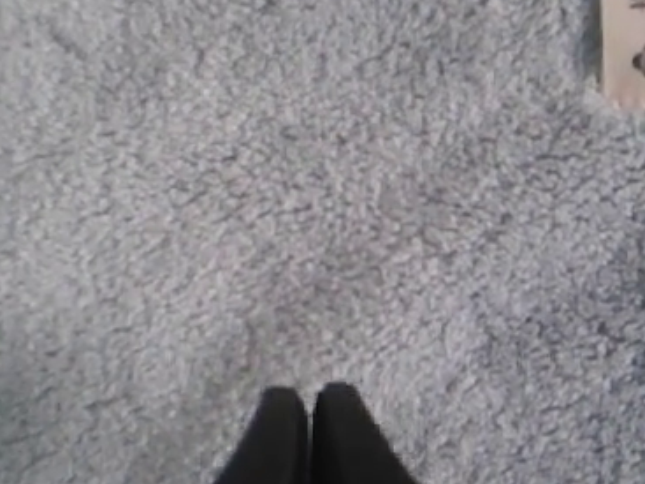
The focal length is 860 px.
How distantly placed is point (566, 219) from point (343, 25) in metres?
0.048

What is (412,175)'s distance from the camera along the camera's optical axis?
0.467ft

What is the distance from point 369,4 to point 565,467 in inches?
3.19

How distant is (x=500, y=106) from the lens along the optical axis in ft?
0.459

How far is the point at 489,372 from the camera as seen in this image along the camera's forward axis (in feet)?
0.465

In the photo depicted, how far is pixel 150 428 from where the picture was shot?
0.491 ft

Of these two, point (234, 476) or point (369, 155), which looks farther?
point (369, 155)

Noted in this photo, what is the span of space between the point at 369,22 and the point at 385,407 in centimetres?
6.4

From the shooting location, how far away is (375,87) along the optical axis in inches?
5.60

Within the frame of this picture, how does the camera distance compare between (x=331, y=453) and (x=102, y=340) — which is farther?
(x=102, y=340)

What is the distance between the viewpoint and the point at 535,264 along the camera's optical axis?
0.458ft

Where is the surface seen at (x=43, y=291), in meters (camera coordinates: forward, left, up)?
(0.151, 0.049, -0.009)

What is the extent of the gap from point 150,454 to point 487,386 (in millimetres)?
58

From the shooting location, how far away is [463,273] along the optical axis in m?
0.140

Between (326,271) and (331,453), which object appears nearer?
(331,453)

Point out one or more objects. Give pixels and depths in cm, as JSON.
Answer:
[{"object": "towel", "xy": [195, 99], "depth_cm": 14.5}]

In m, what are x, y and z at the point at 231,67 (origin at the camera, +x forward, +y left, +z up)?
(0.144, 0.015, 0.029)

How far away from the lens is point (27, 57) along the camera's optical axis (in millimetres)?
148
